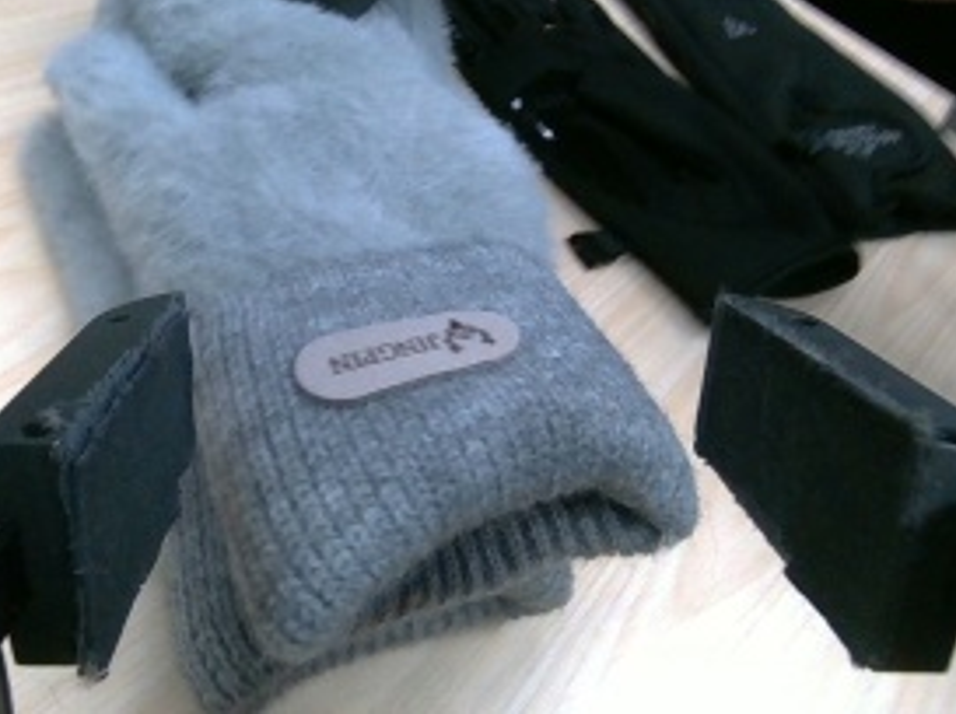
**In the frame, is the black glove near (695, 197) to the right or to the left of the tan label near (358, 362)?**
Right

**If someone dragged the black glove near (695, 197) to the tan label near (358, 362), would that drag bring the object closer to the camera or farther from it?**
Closer

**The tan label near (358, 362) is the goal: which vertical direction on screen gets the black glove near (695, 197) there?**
Down

